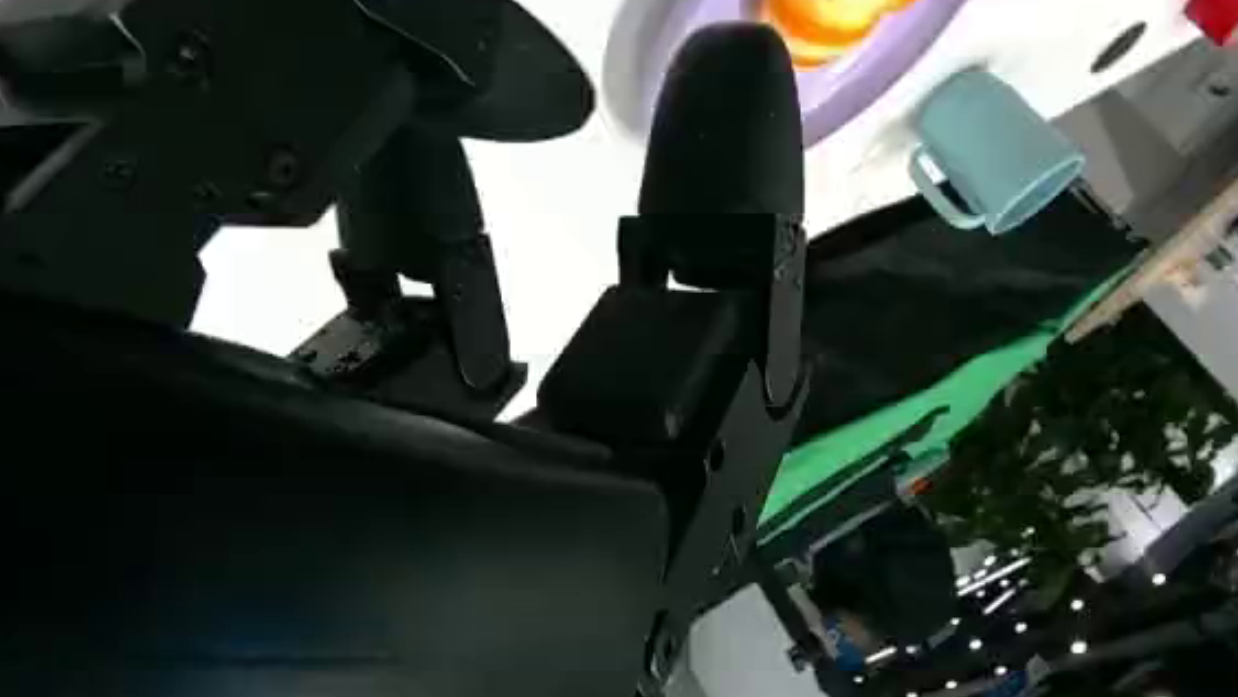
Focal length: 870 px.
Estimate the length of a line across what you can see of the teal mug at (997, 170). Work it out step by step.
Actual size ≈ 11.1 cm
Edge pixels: (925, 98), (1037, 210)
Size in the image = √((1037 - 925)² + (210 - 98)²) = 158 px
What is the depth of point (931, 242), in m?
1.088
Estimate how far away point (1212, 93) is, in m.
1.806
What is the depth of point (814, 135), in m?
0.469
